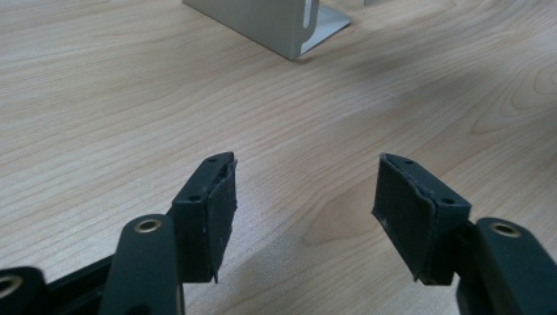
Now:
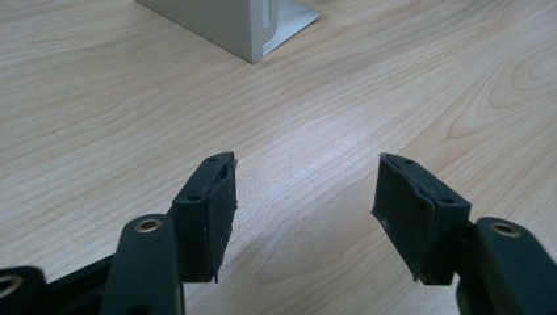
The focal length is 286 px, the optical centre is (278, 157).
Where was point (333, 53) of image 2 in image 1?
[364, 54]
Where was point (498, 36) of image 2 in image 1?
[521, 44]
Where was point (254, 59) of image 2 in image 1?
[292, 57]
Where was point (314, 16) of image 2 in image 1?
[346, 21]
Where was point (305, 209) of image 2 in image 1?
[342, 186]
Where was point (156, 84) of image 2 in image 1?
[206, 75]
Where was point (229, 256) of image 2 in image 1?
[276, 221]
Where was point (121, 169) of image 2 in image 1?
[179, 145]
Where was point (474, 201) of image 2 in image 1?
[497, 188]
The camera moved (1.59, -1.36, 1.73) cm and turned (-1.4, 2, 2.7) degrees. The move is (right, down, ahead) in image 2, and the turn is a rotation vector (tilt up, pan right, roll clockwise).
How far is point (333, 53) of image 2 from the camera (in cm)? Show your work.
Same point in image 1: (364, 54)
Lens distortion: small
With the camera's turn undone = (364, 54) rotated by (1.4, -2, -2.7) degrees = (349, 43)
Disparity in x = 349 - 333 = 16 px
Pixels from centre = 349 - 278 = 71 px
Depth = (focal length * move right - pixels from centre * move ahead) / disparity = (286 * 1.59 - 71 * 1.73) / 16 = (454.74 - 122.83) / 16 = 331.91 / 16 = 20.7 cm
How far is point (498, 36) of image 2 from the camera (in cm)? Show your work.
Same point in image 1: (521, 44)
Lens distortion: small
With the camera's turn undone = (521, 44) rotated by (1.4, -2, -2.7) degrees = (501, 28)
Disparity in y = 28 - 36 = -8 px, too small to triangulate
Estimated depth ~ 22.8 cm
